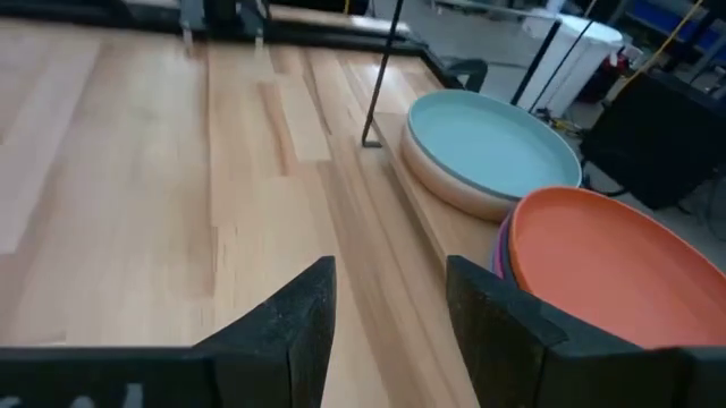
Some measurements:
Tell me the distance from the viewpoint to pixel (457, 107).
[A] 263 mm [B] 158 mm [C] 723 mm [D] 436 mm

[D]

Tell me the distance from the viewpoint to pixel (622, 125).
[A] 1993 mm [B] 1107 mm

[A]

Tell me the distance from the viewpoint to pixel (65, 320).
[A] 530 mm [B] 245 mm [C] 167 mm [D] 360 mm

[B]

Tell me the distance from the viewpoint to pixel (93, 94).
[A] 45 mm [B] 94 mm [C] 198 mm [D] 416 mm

[D]

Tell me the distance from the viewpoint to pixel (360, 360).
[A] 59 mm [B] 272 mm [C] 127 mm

[B]

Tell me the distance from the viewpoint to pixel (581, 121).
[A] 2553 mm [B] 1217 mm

[A]

